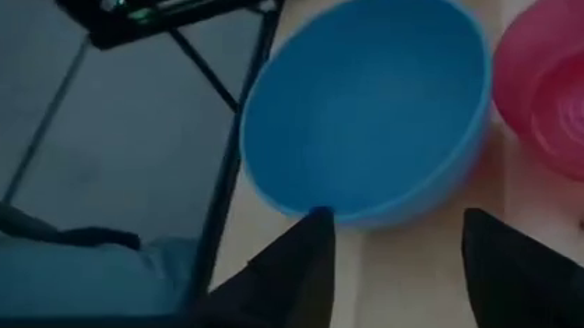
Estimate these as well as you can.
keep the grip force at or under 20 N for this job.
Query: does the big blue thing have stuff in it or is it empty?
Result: it looks empty.
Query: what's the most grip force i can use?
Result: 20 N
Query: Which is the closer of the two, the blue bowl at pixel x=369, y=102 or the surface at x=454, y=243?
Result: surface at x=454, y=243
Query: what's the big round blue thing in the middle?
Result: a blue bowl
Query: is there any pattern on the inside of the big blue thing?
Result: no, it's just plain blue.
